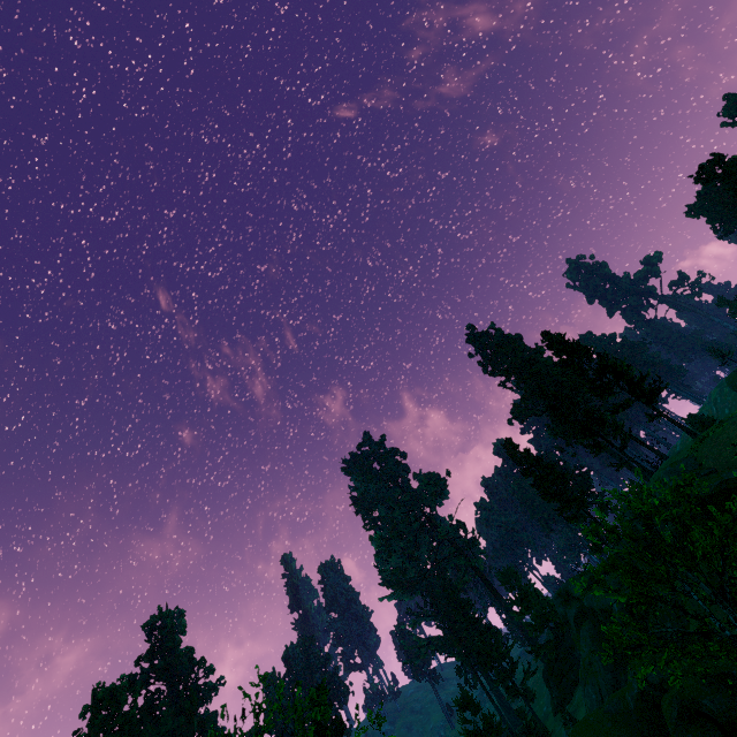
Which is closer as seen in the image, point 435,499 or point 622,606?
point 622,606

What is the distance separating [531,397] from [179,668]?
8585cm

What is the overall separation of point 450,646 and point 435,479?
29.3 meters

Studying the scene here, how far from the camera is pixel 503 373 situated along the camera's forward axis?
6391 cm

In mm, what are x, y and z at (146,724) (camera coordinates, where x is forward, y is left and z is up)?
(64688, 38914, -62565)

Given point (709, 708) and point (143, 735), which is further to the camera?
point (143, 735)

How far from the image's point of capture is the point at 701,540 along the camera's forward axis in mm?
11992

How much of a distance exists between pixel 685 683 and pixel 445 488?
2273 inches

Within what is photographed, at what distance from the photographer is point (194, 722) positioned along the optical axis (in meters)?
62.9

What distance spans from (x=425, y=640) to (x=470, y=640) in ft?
43.4

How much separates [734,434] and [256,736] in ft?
120

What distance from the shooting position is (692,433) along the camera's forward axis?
31141 millimetres

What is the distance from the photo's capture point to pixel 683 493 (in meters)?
13.3

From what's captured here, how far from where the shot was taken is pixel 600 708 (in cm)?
2762

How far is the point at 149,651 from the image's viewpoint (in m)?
73.4

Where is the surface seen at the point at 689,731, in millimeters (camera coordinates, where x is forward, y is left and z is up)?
(19281, -16781, -19010)

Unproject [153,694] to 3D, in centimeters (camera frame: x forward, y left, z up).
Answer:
(6831, 3981, -6052)

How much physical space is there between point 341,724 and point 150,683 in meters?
47.2

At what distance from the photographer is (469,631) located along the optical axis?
6525 centimetres

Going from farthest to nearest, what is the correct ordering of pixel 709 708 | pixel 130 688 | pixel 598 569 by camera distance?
pixel 130 688 > pixel 709 708 > pixel 598 569

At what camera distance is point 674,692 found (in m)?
20.8

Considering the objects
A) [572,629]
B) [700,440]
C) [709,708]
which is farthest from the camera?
[572,629]

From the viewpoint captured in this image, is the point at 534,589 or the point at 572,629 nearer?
the point at 572,629
